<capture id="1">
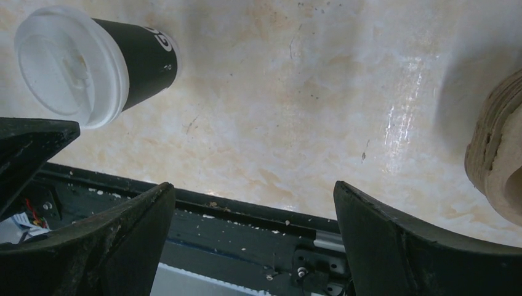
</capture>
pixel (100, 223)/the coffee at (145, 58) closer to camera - pixel (100, 223)
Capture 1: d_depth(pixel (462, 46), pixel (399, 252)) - 5.1 inches
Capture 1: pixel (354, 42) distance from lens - 9.1 inches
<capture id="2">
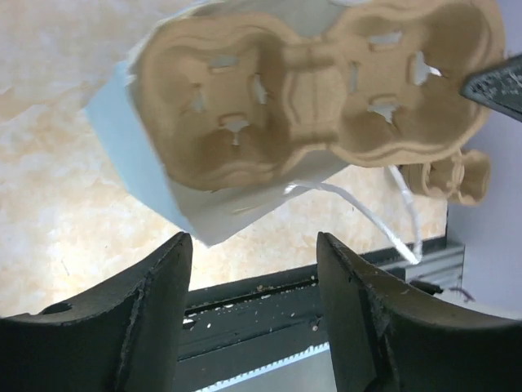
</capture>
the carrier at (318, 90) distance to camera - 8.4 inches
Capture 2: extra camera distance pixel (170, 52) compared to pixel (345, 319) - 3.9 inches
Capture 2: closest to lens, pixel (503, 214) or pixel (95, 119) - pixel (95, 119)
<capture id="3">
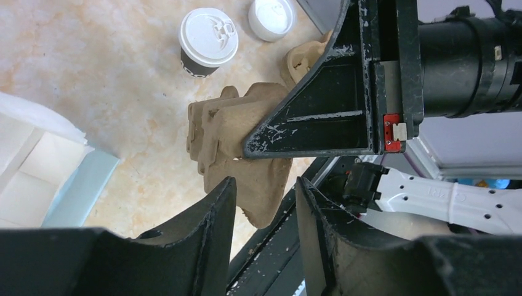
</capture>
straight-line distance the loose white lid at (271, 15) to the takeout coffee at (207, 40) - 7.9 inches
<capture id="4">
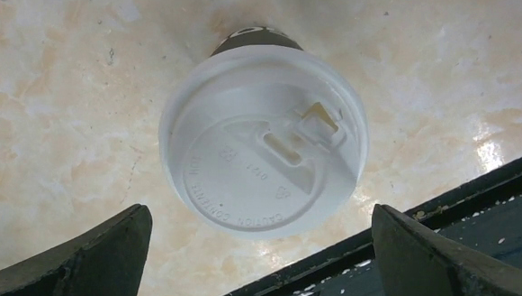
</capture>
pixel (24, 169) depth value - 11.6 inches
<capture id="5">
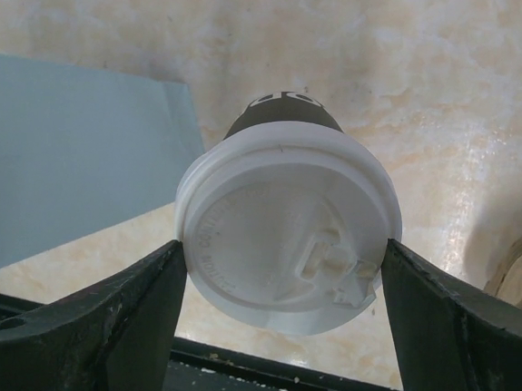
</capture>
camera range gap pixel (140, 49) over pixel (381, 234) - 11.2 inches
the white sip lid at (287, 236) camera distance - 5.4 inches
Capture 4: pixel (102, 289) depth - 4.0 inches
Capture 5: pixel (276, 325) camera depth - 6.1 inches
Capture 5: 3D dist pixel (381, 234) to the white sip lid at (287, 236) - 1.3 inches
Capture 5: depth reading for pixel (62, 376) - 2.7 inches
